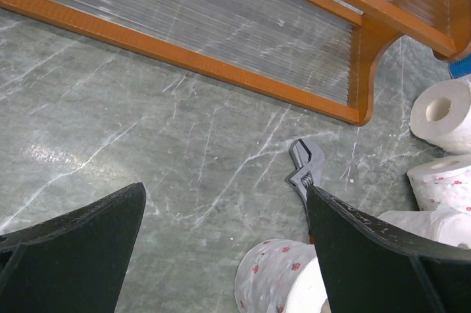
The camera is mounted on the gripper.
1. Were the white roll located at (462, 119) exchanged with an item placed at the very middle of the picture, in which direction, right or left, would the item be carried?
right
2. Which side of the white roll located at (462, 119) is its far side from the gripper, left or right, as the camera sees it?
right
